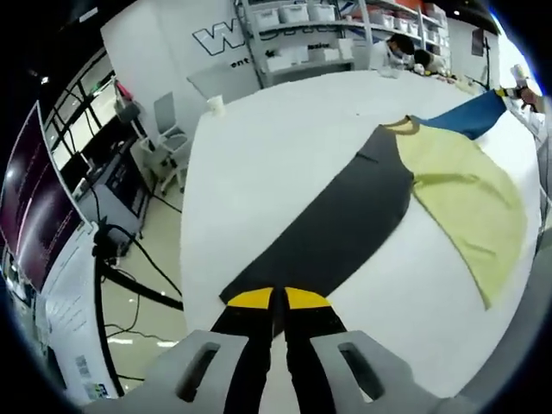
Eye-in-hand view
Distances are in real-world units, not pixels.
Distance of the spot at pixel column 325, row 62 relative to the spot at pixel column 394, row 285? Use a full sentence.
As the crow flies, the spot at pixel column 394, row 285 to the spot at pixel column 325, row 62 is 94.0 inches.
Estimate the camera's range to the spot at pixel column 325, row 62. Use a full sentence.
The spot at pixel column 325, row 62 has a depth from the camera of 65.0 inches.
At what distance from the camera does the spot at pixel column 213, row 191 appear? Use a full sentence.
In camera coordinates, the spot at pixel column 213, row 191 has a depth of 13.9 inches.
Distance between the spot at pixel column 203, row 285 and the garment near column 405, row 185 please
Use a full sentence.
The spot at pixel column 203, row 285 and the garment near column 405, row 185 sit about 13.1 inches from each other.
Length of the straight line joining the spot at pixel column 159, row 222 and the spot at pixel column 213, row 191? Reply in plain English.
Straight-line distance, the spot at pixel column 159, row 222 to the spot at pixel column 213, row 191: 63.8 inches.
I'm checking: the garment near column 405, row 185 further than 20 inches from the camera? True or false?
false
